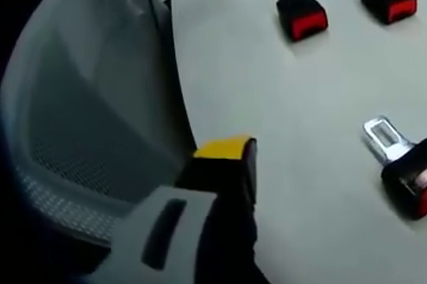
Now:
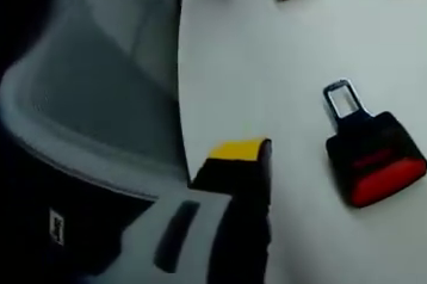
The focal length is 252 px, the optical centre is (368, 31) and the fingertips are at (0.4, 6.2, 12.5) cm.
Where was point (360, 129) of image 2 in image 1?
[410, 154]
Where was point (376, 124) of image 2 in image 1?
[421, 149]
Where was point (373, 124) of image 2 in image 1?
[419, 149]
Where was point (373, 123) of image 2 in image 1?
[419, 148]
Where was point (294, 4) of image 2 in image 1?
[307, 46]
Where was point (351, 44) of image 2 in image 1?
[372, 83]
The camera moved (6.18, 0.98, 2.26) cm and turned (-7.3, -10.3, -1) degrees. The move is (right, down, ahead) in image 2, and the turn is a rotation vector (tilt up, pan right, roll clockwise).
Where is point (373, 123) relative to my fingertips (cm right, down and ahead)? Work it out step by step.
Same point in image 1: (419, 148)
Lens distortion: significant, but it mostly cancels in the depth
With the camera's turn undone = (419, 148) rotated by (7.3, 10.3, 1) degrees = (463, 117)
Disparity in x = 463 - 373 = 90 px
Pixels from centre = 463 - 368 = 95 px
Depth = (focal length · move right - pixels from centre · move ahead) / disparity = (252 · 6.18 - 95 · 2.26) / 90 = (1557.36 - 214.7) / 90 = 1342.66 / 90 = 14.9 cm
Right of the camera ≈ 0.3 cm
Down from the camera ≈ 5.7 cm
Offset = (right, down, depth) - fingertips = (0.3, 5.7, 14.9) - (0.4, 6.2, 12.5) = (-0.1, -0.5, 2.4) cm
Would closing now pinch that exact spot? no
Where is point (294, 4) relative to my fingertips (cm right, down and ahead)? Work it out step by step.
Same point in image 1: (307, 46)
Lens distortion: small
With the camera's turn undone = (307, 46) rotated by (7.3, 10.3, 1) degrees = (353, 13)
Disparity in x = 353 - 294 = 59 px
Pixels from centre = 353 - 368 = -15 px
Depth = (focal length · move right - pixels from centre · move ahead) / disparity = (252 · 6.18 - (-15) · 2.26) / 59 = (1557.36 - (-33.9)) / 59 = 1591.26 / 59 = 27.0 cm
Right of the camera ≈ -8.2 cm
Down from the camera ≈ -3.0 cm
Offset = (right, down, depth) - fingertips = (-8.2, -3.0, 27.0) - (0.4, 6.2, 12.5) = (-8.6, -9.2, 14.5) cm
Would closing now pinch that exact spot? no
